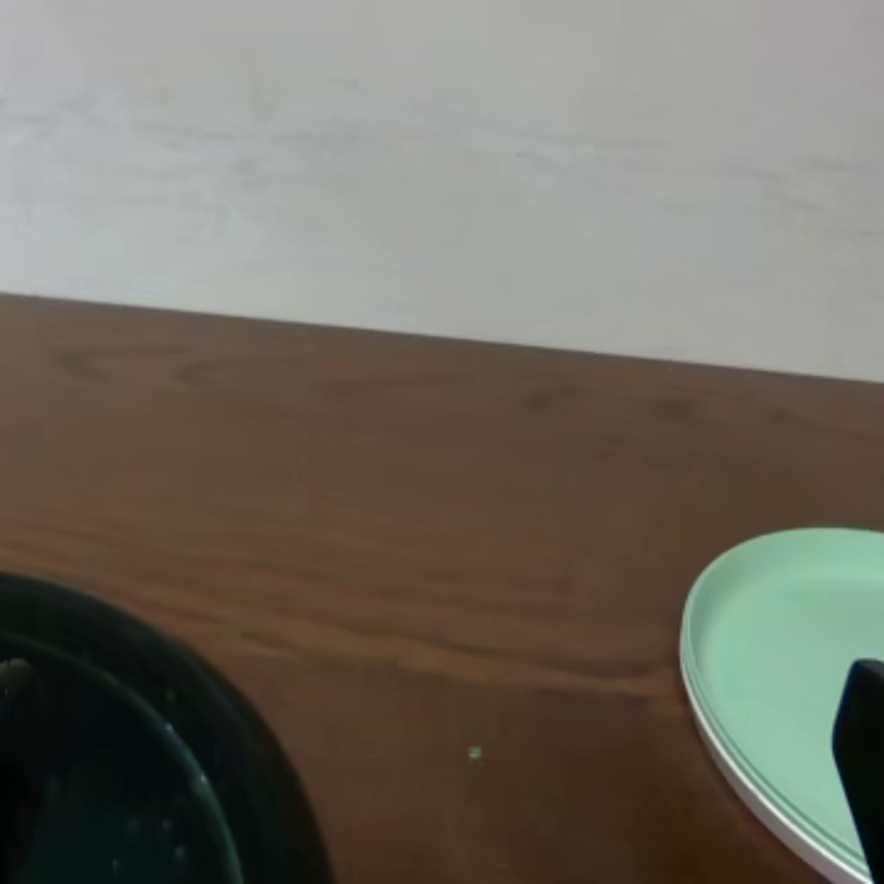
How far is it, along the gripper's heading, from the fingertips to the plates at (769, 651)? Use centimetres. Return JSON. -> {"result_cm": 19.6}
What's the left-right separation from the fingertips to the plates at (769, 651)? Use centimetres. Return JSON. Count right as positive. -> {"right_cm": 14.2}
